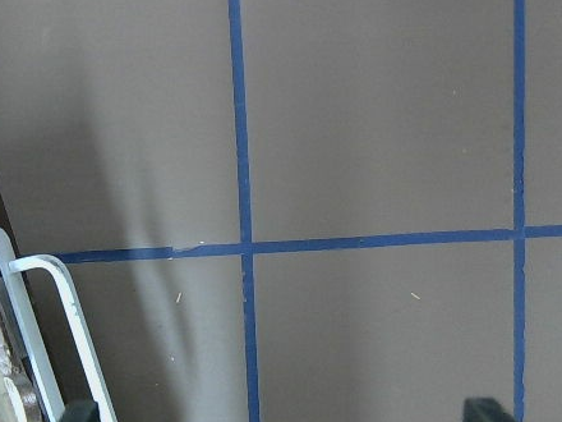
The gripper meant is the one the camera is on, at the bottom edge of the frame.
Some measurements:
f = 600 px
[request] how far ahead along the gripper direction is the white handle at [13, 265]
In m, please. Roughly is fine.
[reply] 0.19 meters
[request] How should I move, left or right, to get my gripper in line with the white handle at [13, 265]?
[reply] left
